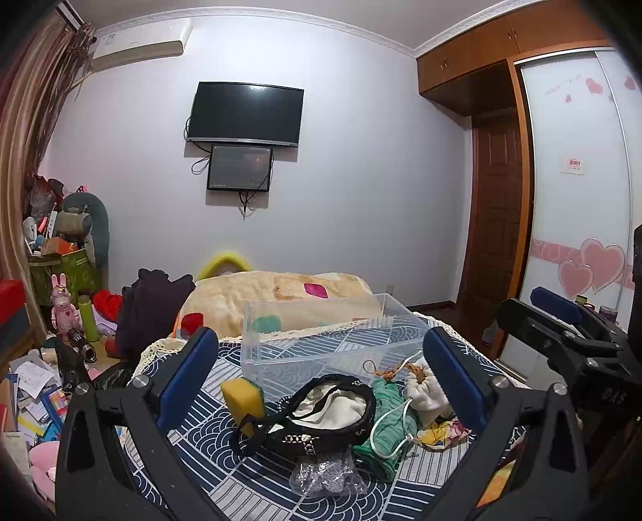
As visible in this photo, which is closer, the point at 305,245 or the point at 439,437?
the point at 439,437

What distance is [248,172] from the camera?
1417 mm

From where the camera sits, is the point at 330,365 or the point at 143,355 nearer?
the point at 330,365

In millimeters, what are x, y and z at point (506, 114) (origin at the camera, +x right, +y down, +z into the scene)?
(1706, -1351, 1498)

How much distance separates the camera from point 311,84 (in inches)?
57.63

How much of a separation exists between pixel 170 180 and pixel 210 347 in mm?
1628

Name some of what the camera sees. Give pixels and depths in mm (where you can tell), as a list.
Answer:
- yellow sponge (242, 396): 202 mm
- cream blanket (277, 296)
- clear plastic bin (321, 341)
- clear crinkled bag (327, 474)
- white drawstring bag (425, 388): 215 mm
- pink rabbit toy (62, 304)

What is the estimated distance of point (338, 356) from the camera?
265 mm

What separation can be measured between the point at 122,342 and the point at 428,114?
8.479 feet

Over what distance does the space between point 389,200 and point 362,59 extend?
49.02 inches

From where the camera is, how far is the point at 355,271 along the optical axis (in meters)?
1.90

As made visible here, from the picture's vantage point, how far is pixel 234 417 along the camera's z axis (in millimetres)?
212

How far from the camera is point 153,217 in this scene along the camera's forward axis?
1.33m

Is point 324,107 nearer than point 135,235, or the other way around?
point 135,235

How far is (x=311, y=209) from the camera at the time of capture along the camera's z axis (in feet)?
5.50

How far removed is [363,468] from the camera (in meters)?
0.18

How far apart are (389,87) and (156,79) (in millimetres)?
1830

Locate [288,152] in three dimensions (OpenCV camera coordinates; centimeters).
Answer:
(-22.6, -72.2, 153.6)
